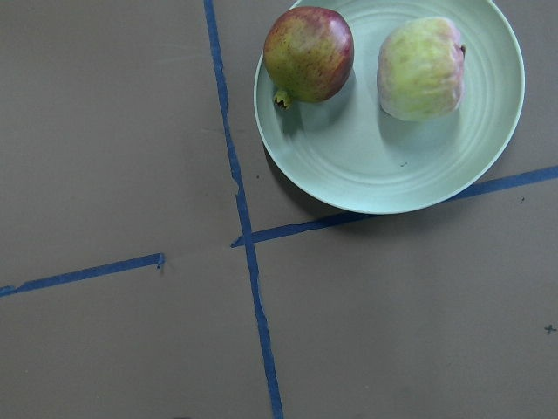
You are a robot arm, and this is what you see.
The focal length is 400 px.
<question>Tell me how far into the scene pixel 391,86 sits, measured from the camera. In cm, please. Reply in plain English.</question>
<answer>Pixel 391,86 is at a depth of 31.4 centimeters.</answer>
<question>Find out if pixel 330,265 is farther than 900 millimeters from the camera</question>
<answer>No</answer>
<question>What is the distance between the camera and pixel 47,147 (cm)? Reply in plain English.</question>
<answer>Pixel 47,147 appears at a camera distance of 45.1 centimeters.</answer>
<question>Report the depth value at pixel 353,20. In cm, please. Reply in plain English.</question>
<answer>Measured from the camera, pixel 353,20 is 38.5 centimeters away.</answer>
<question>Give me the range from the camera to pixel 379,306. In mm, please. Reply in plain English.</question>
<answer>Pixel 379,306 lies at roughly 360 millimeters from the camera.</answer>
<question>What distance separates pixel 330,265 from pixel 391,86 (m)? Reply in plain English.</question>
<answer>From pixel 330,265 to pixel 391,86 it is 0.164 meters.</answer>
